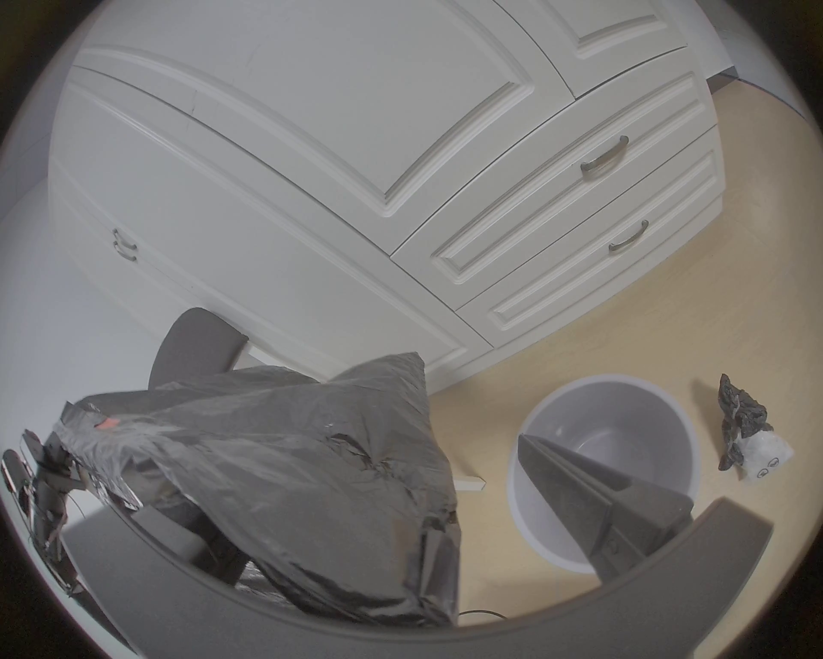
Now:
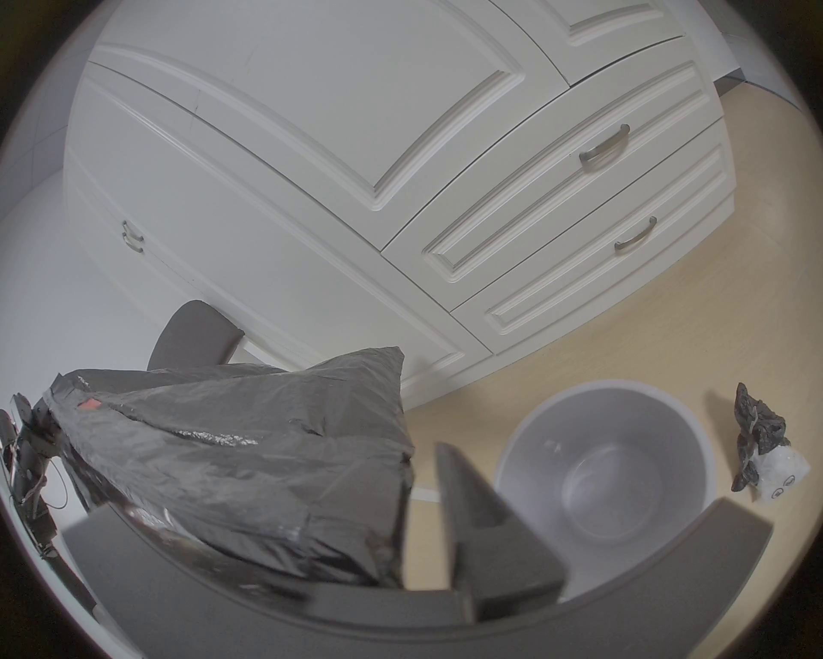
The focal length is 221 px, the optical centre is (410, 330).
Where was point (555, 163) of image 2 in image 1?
[558, 173]
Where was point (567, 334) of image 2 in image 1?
[563, 327]
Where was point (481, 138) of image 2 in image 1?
[490, 148]
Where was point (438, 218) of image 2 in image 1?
[447, 224]
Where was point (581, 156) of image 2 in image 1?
[583, 166]
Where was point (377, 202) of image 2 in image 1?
[388, 209]
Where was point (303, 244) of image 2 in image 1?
[311, 250]
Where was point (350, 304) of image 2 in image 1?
[359, 306]
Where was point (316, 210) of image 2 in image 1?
[325, 216]
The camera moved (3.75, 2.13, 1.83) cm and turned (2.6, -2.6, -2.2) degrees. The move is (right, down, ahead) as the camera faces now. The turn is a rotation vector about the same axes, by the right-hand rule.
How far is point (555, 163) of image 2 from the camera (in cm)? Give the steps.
Match in image 1: (558, 173)
Lens distortion: too large to triangulate
Estimated depth ≈ 24.0 cm
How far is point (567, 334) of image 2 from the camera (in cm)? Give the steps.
Match in image 1: (563, 327)
Lens distortion: too large to triangulate
Estimated depth ≈ 47.9 cm
